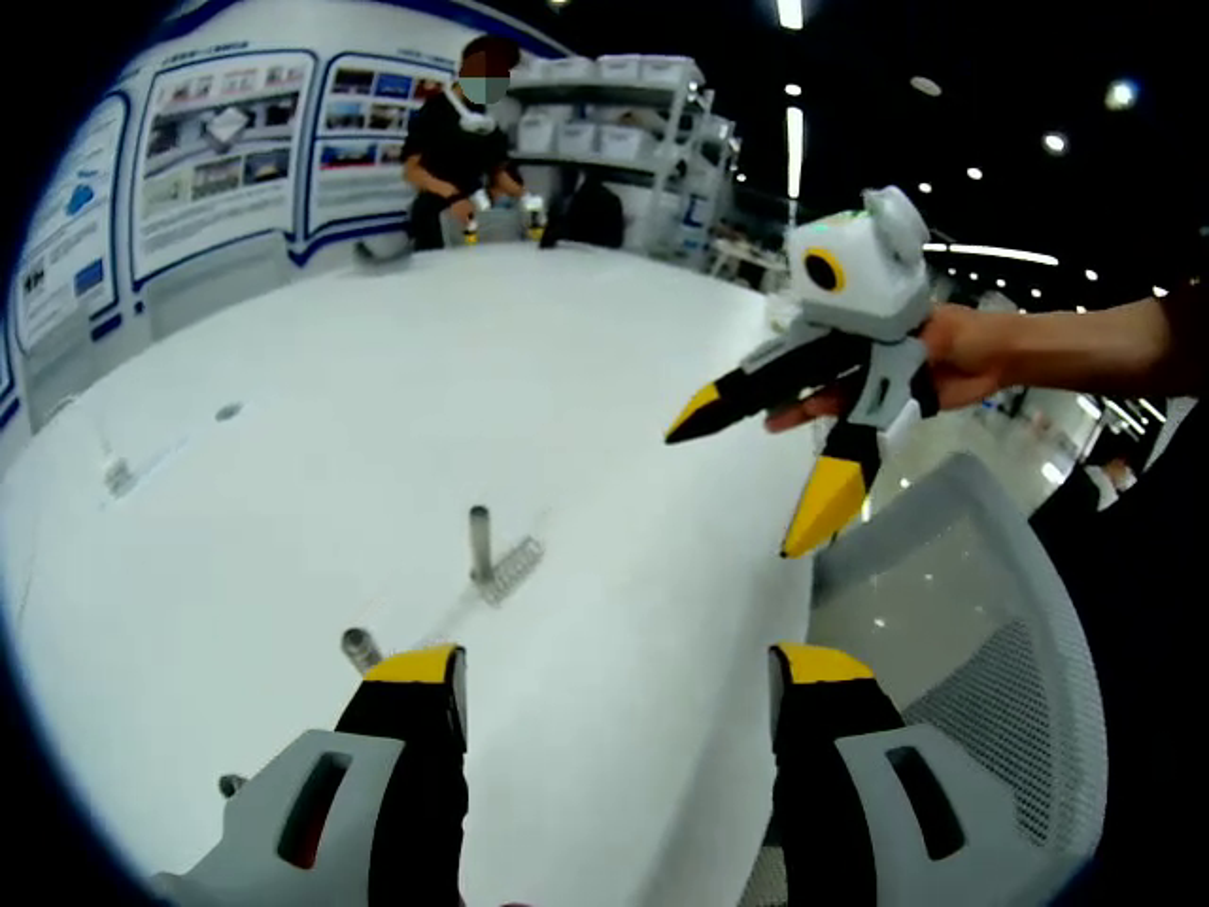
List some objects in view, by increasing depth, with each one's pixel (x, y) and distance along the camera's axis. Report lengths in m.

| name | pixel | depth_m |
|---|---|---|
| metal cylinder | [357, 645] | 0.132 |
| metal cylinder | [480, 533] | 0.210 |
| gray plastic basket | [493, 225] | 1.381 |
| white storage bin | [616, 142] | 1.883 |
| white storage bin | [537, 129] | 1.925 |
| white storage bin | [577, 138] | 1.937 |

